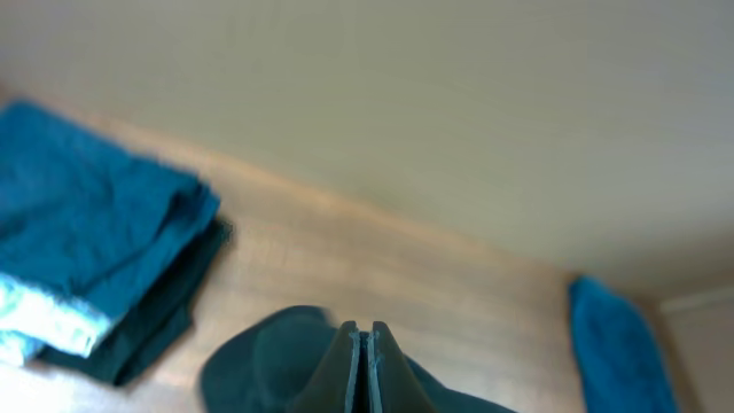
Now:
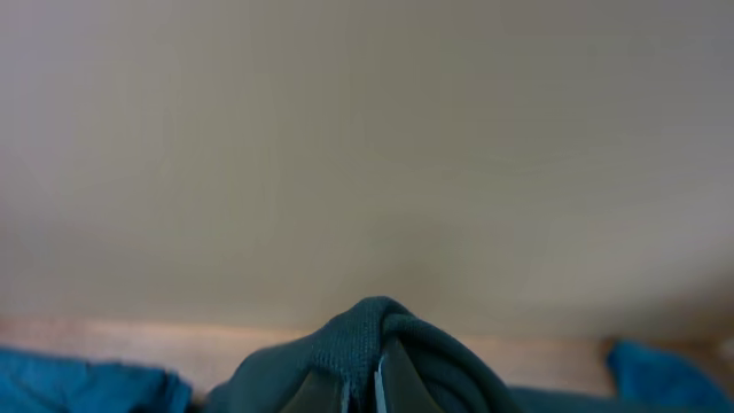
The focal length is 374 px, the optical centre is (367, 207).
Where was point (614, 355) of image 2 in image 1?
[575, 286]
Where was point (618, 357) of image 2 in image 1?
[579, 289]
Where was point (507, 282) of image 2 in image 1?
[517, 192]
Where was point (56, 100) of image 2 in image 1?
out of view
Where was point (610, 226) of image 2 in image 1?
[630, 160]
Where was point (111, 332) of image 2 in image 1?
[141, 140]
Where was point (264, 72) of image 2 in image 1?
out of view
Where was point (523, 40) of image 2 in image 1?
out of view
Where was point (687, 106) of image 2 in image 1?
out of view
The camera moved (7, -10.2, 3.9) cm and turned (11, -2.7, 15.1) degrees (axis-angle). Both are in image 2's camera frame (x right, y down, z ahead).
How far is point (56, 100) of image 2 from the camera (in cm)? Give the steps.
Same point in image 1: out of view, so can't triangulate
Depth by eye ≈ 36.7 cm
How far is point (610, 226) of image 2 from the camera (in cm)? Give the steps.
Same point in image 1: (630, 160)
Lens distortion: small
Corrected for the turn = (630, 160) rotated by (-11, 2.7, -15.1) degrees = (638, 161)
Disparity in y = 161 − 226 = -65 px
Pixels from centre = 161 − 207 = -46 px
Depth = (focal length × move down − pixels from centre × move ahead) ÷ disparity = (374 × (-10.2) − (-46) × 3.9) ÷ (-65) = (-3814.8 − (-179.4)) ÷ (-65) = -3635.4 ÷ (-65) = 55.9 cm
